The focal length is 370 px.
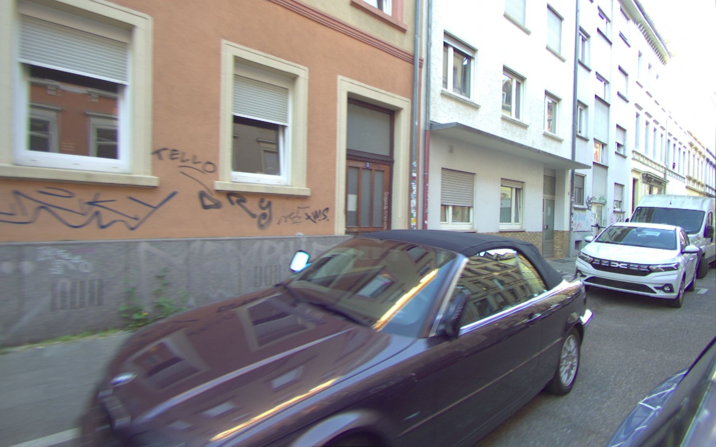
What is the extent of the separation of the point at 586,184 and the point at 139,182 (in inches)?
618

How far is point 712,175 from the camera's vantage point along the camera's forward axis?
39072mm

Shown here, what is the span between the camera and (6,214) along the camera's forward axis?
3.67 m

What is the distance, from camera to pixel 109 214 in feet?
14.0

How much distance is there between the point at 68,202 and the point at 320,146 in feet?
11.3

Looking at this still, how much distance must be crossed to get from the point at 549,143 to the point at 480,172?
14.2 ft

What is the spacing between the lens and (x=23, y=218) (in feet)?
12.3

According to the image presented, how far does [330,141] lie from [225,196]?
2.03m

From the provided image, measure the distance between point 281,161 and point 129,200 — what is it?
235cm

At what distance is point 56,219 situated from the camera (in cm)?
394

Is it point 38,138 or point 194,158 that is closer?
point 194,158

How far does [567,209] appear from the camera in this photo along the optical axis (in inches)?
522

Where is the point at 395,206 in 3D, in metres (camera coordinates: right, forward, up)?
(0.86, 7.56, 0.24)

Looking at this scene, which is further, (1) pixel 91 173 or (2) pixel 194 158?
(2) pixel 194 158

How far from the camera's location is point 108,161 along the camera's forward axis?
4.47 meters

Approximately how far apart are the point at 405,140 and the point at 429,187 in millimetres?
1215

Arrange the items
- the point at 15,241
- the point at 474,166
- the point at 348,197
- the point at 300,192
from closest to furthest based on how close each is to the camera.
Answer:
the point at 15,241
the point at 300,192
the point at 348,197
the point at 474,166

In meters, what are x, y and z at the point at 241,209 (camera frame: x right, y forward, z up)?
(-1.60, 5.29, 0.13)

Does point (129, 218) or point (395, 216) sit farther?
point (395, 216)

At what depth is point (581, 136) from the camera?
1405 centimetres

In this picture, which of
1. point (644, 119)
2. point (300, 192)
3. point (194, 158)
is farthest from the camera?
point (644, 119)

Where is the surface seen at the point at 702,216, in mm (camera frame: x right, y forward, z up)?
(11221, 11889, 84)

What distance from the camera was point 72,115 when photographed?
815 cm
